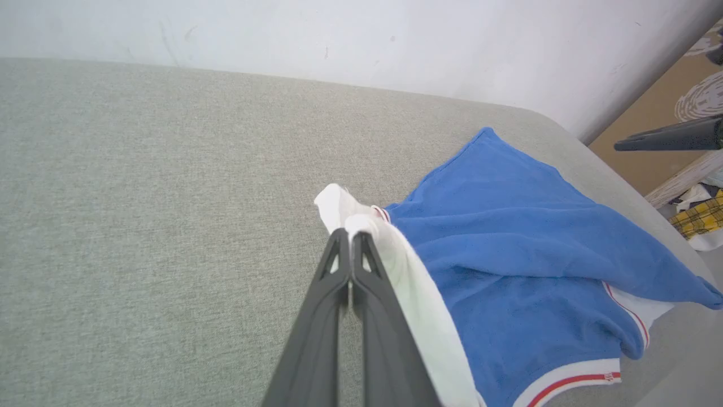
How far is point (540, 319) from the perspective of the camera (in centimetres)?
23.7

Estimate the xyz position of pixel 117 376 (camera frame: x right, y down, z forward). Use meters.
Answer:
(-0.127, 0.095, 0.140)

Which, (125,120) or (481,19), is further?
(481,19)

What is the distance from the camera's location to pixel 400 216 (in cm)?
25.6

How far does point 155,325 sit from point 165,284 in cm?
2.4

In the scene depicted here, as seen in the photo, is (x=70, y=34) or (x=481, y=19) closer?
(x=70, y=34)

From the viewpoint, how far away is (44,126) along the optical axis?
0.226 metres

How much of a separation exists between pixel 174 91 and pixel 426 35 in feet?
1.595

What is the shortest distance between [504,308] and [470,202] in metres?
0.110

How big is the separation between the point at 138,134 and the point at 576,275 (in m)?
0.422

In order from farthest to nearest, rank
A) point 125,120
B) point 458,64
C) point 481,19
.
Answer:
point 458,64 > point 481,19 > point 125,120

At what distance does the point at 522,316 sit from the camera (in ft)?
0.767

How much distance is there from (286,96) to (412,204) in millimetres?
217

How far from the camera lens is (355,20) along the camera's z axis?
512 millimetres

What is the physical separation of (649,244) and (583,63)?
712 mm

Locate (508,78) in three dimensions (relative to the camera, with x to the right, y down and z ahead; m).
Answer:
(0.394, -0.308, 0.729)

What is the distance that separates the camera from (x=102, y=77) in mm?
297

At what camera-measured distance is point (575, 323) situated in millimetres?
245

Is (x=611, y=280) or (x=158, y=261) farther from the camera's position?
(x=611, y=280)

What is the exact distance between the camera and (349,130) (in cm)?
33.4

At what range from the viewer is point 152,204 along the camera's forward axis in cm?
20.2

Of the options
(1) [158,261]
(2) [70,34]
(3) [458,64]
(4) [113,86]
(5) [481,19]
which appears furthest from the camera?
(3) [458,64]

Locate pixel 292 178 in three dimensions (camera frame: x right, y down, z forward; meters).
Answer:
(-0.060, -0.016, 0.253)
